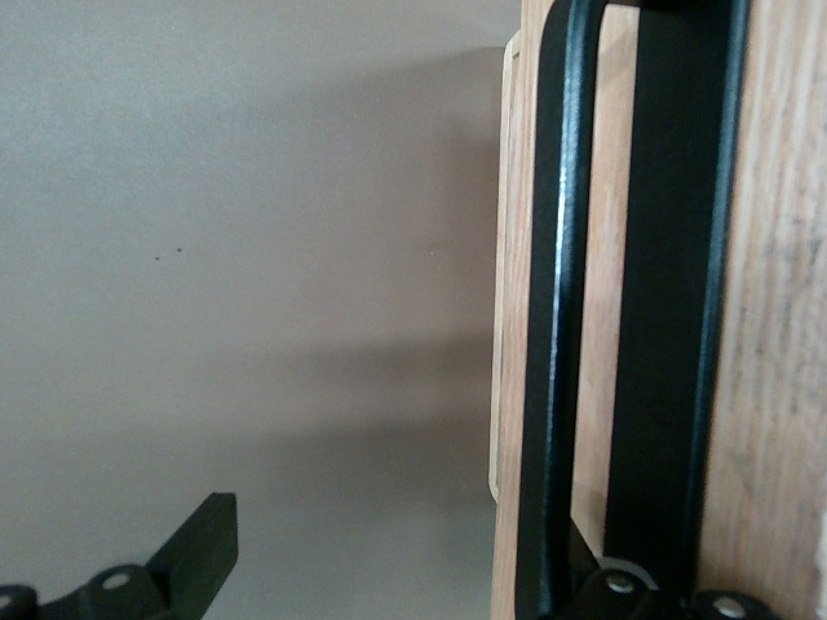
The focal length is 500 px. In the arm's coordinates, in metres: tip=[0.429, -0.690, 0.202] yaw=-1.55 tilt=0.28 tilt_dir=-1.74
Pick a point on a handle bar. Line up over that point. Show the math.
Handle bar: pixel (560, 323)
Spot straight below the gripper: (322, 335)
Gap right in the picture ≈ 0.027 m
Gap up in the picture ≈ 0.063 m
Picture right, in the arm's axes = (cos(yaw), sin(yaw)) = (cos(-1.55), sin(-1.55)) = (0.021, -1.000)
Picture up, in the arm's axes = (-sin(yaw), cos(yaw)) = (1.000, 0.021)
Move = gap right * picture right + gap up * picture up = 0.027 * (0.021, -1.000) + 0.063 * (1.000, 0.021) = (0.064, -0.026) m
Goal = tip + move = (0.429, -0.690) + (0.064, -0.026) = (0.493, -0.716) m
Length of the move = sqrt(0.064^2 + (-0.026)^2) = 0.069 m
Lined up to begin with (within 0.02 m)? 0.069 >= 0.02, so no
